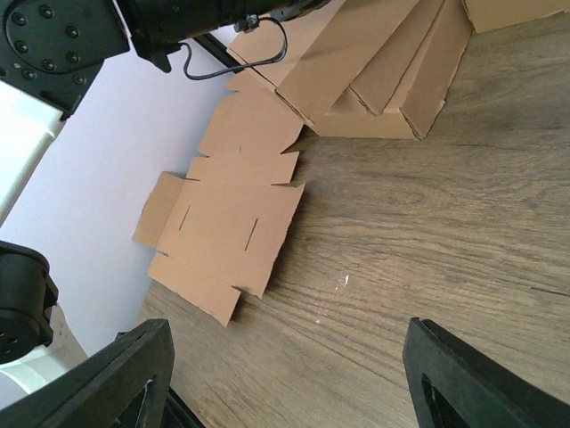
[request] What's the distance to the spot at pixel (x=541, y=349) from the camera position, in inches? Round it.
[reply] 11 inches
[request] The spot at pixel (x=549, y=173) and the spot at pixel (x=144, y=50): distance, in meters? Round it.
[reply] 0.36 meters
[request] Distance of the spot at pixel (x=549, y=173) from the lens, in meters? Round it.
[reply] 0.32 meters
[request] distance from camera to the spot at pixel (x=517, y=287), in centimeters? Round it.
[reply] 30 centimeters
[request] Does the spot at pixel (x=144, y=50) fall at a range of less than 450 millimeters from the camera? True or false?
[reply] true
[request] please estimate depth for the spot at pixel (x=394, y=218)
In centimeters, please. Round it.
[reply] 41 centimeters
